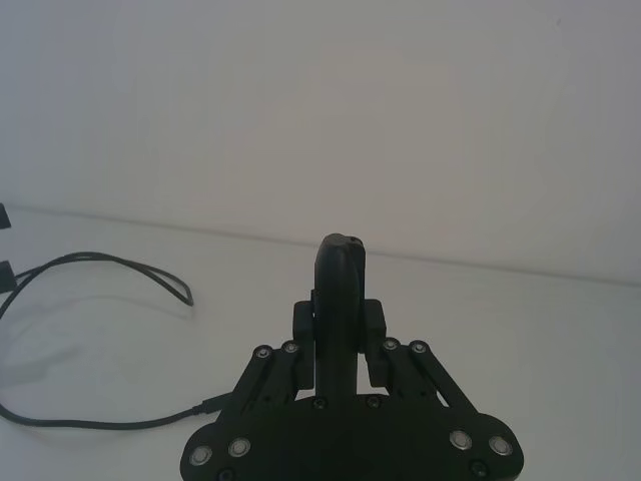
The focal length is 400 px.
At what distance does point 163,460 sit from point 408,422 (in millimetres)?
210

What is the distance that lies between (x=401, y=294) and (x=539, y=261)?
0.717 feet

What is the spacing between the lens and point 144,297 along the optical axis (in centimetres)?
42.7

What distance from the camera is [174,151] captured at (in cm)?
56.7

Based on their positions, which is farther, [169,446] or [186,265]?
[186,265]

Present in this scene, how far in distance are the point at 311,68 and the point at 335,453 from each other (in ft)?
1.474

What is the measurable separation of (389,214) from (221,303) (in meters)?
0.248

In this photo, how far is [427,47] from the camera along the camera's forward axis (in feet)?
1.398

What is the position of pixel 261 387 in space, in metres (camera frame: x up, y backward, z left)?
(-0.051, -0.135, 0.021)

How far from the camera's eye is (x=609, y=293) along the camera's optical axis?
0.434 m

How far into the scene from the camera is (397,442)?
0.100 meters

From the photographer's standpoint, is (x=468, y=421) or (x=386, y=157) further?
(x=386, y=157)

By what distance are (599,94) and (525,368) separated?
29.8 cm

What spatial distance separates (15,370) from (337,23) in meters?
0.457

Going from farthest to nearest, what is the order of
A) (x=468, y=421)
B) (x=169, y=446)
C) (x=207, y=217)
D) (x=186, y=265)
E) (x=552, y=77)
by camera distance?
(x=207, y=217)
(x=186, y=265)
(x=552, y=77)
(x=169, y=446)
(x=468, y=421)

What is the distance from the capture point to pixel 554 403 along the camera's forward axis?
0.960 ft

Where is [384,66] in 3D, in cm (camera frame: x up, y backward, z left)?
(19.7, -44.5, -7.0)

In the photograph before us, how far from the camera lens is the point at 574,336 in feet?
1.188

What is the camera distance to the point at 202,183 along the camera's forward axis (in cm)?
58.0

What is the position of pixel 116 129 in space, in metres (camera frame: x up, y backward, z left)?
(0.163, -0.573, 0.302)

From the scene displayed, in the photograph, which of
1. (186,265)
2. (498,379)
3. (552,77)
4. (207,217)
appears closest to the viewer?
(498,379)

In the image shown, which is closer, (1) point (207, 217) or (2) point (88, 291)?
(2) point (88, 291)

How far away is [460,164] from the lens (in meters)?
0.476
